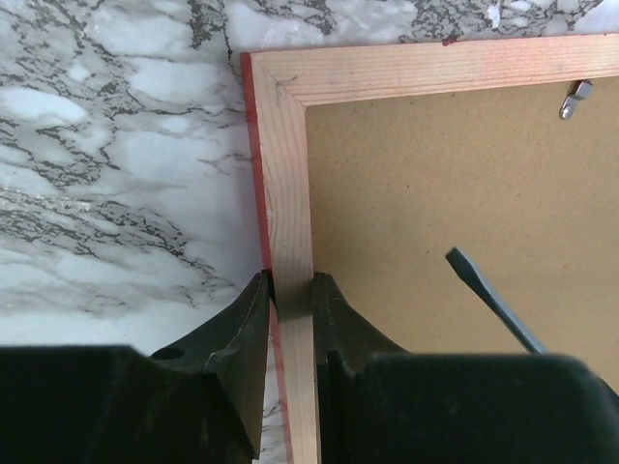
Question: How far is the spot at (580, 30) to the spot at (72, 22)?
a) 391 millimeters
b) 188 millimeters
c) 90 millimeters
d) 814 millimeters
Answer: b

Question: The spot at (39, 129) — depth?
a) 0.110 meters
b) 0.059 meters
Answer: a

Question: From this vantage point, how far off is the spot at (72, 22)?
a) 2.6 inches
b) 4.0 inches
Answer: b

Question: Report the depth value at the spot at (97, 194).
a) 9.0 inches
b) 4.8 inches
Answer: b

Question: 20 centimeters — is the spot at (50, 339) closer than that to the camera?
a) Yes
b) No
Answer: a

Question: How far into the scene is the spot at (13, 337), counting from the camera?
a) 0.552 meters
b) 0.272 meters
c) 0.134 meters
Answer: c

